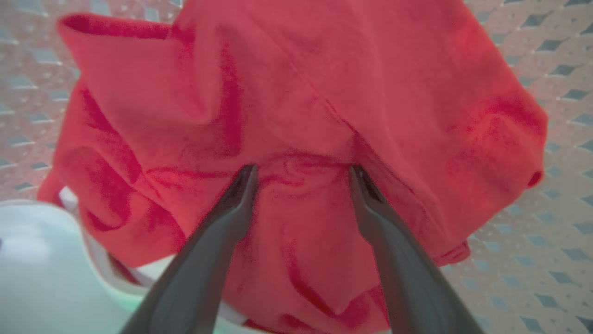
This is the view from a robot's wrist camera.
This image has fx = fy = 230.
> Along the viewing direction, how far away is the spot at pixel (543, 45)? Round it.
Relative to the camera, the spot at pixel (543, 45) sits at a depth of 9 cm.
